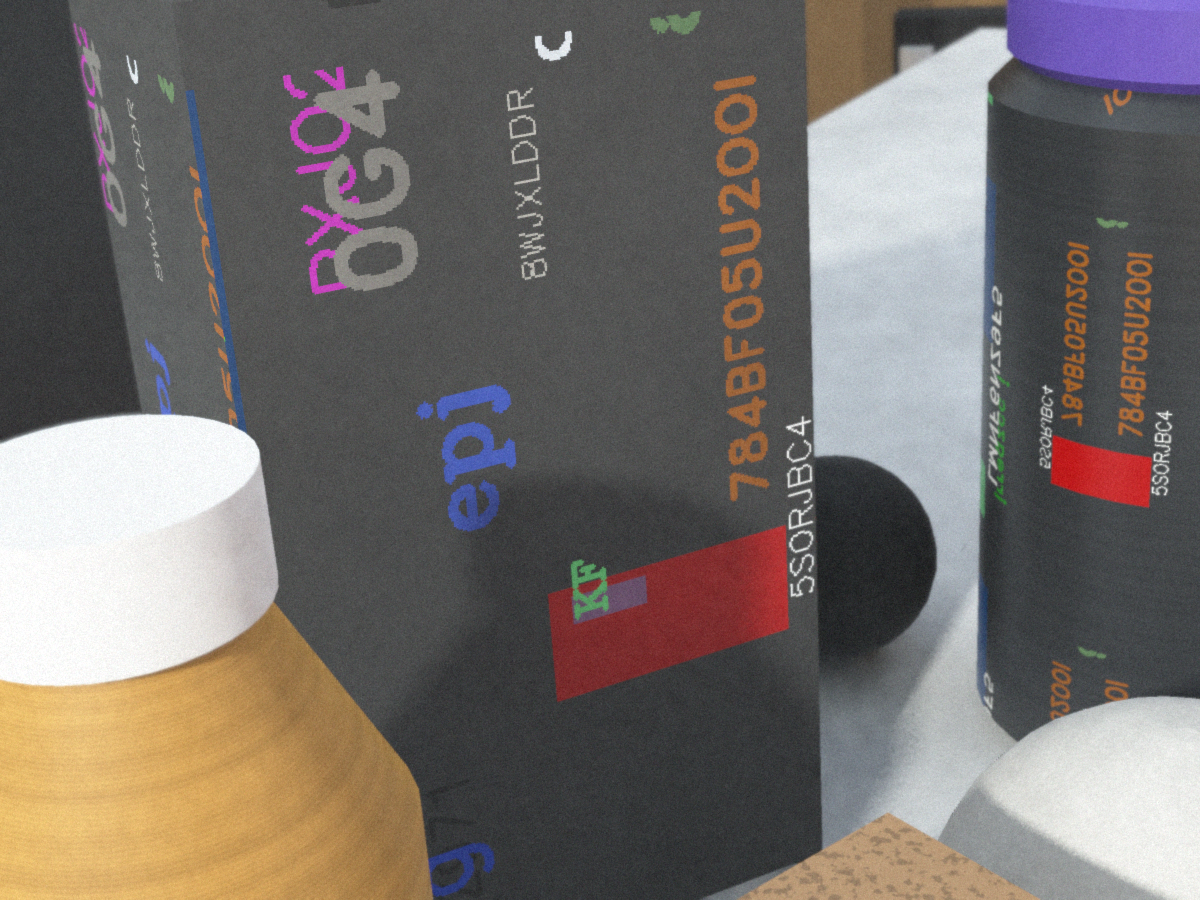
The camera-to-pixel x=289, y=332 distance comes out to 24 centimetres.
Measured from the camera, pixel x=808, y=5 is 284 centimetres away.
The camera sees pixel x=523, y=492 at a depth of 27 centimetres.
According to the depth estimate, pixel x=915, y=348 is 55 centimetres from the camera.
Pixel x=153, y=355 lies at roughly 29 centimetres from the camera.
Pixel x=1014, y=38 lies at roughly 30 centimetres from the camera.
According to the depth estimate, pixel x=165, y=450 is 17 centimetres from the camera.
